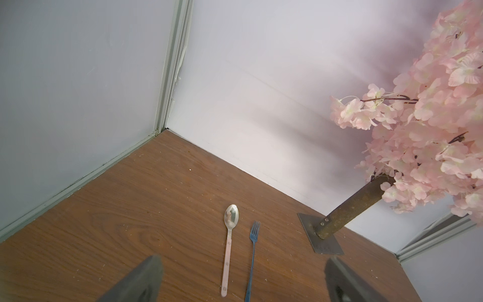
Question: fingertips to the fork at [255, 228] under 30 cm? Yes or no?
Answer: no

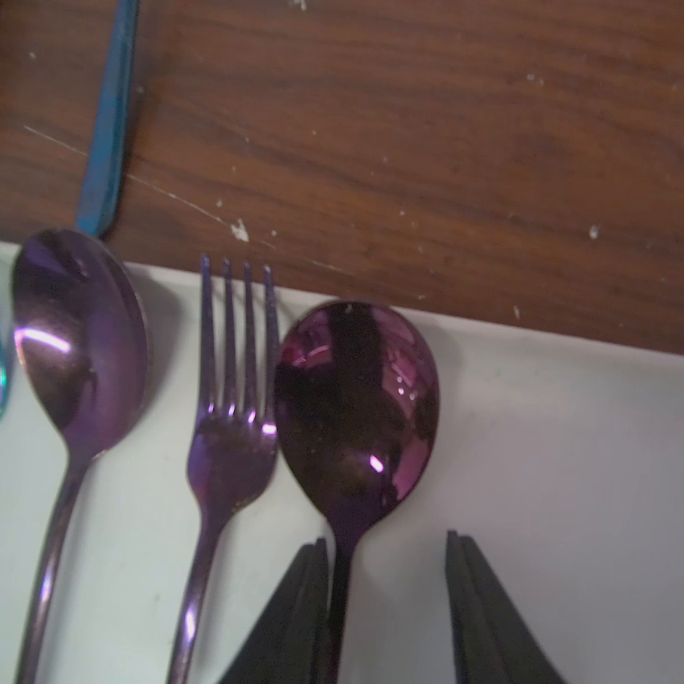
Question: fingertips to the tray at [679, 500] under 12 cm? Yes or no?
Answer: yes

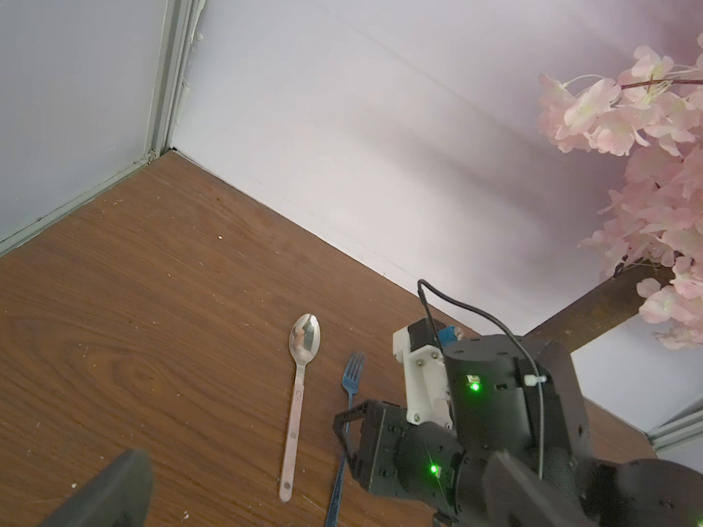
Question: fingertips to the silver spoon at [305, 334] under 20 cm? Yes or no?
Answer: no

